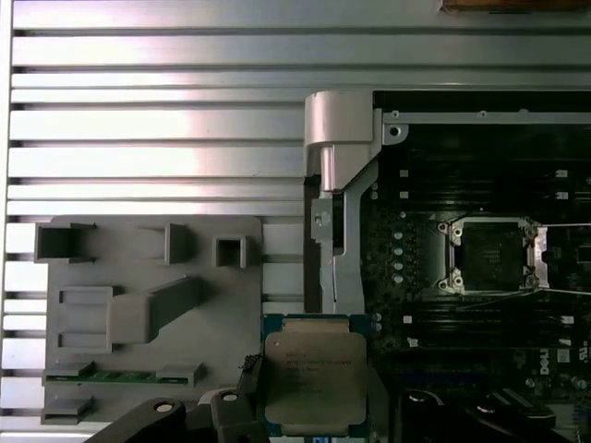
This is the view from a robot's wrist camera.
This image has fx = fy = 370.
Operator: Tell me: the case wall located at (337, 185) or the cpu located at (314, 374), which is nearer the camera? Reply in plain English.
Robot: Looks like the cpu.
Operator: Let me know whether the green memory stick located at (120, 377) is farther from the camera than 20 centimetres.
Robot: Yes
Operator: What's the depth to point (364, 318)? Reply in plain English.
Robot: 16.3 centimetres or so.
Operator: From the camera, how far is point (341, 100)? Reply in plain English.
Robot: About 20.6 centimetres from the camera.
